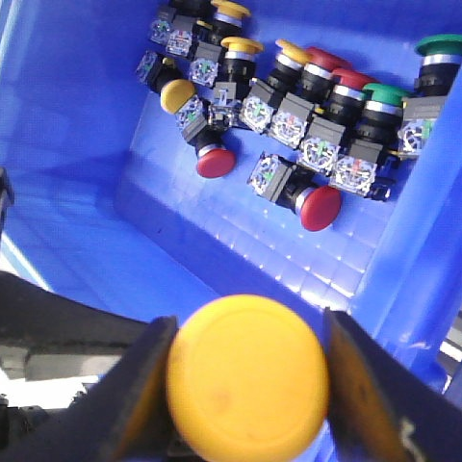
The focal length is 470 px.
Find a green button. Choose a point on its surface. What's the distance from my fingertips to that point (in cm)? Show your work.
Where the fingertips would meet: pixel (251, 348), depth: about 11.7 cm
Green button: pixel (391, 95), depth: about 31.9 cm
Ahead = object depth - fingertip depth = 31.9 - 11.7 = 20.2 cm
Right of the fingertips: about 9.6 cm
Down from the fingertips: about -11.6 cm
Straight-line distance = sqrt(ahead^2 + right^2 + down^2) = sqrt(20.2^2 + 9.6^2 + (-11.6)^2) = 25.2 cm
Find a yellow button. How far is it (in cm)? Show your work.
Pixel: (247, 371)
Edge pixels: (166, 378), (327, 378)
Size in pixels = 327 - 166 = 161 px
Actual size: about 3.5 cm
Depth = focal length * actual size / size in pixels = 470 * 3.5 / 161 = 10.2 cm
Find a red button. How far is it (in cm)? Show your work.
Pixel: (320, 209)
Edge pixels: (310, 230), (331, 187)
Size in pixels = sqrt((331 - 310)^2 + (230 - 187)^2) = 48 px
Actual size: about 3.7 cm
Depth = focal length * actual size / size in pixels = 470 * 3.7 / 48 = 36.2 cm
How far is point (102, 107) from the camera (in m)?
0.52
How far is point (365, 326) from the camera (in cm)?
18.3
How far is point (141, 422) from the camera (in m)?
0.08
